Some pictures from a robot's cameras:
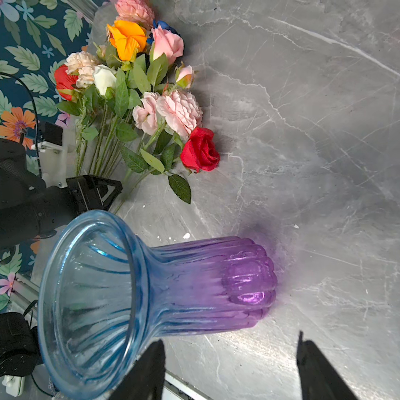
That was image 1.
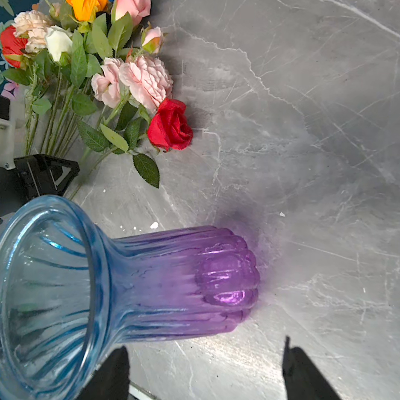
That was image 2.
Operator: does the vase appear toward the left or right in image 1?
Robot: left
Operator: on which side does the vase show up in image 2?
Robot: left
